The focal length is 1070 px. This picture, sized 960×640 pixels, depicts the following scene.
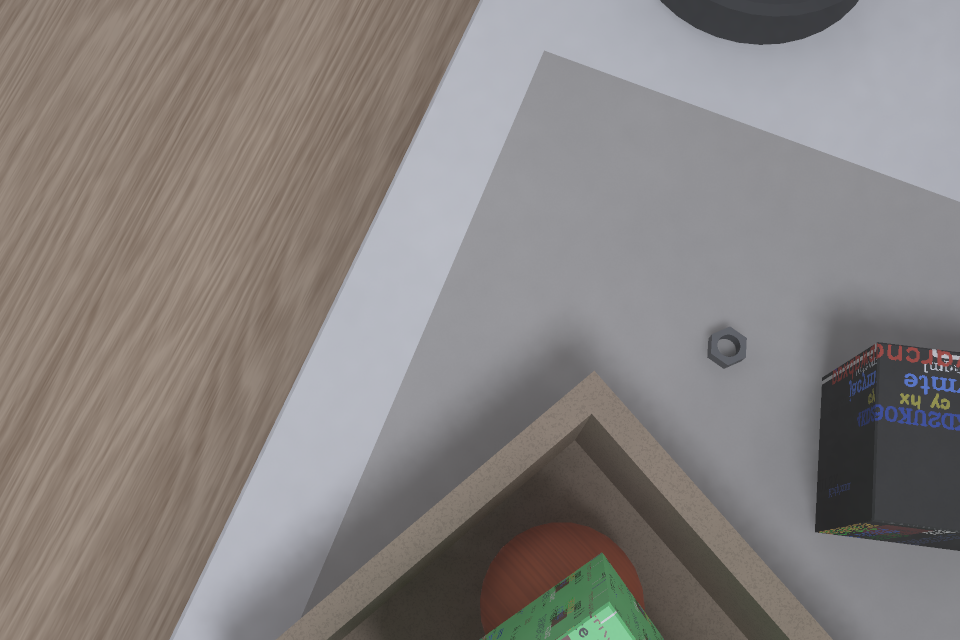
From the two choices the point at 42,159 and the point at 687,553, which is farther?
the point at 42,159

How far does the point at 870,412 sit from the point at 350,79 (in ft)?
3.449

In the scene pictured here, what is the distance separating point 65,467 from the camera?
123.9 cm

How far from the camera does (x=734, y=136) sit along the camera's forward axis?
52.8cm

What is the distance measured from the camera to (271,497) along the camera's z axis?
0.482m

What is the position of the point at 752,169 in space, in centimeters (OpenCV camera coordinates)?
(13.3, -7.4, 52.3)

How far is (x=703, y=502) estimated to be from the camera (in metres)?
0.408

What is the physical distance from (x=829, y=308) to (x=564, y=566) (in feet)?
0.629

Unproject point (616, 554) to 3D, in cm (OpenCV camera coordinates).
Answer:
(5.4, 9.3, 42.4)

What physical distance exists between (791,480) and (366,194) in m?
0.917

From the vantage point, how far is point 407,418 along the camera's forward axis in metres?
0.491

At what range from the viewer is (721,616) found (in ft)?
1.532

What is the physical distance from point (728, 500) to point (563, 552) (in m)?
0.105

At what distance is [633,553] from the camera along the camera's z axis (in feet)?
1.553

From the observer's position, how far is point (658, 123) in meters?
0.529

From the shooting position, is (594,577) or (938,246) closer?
(594,577)

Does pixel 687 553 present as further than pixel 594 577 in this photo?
Yes
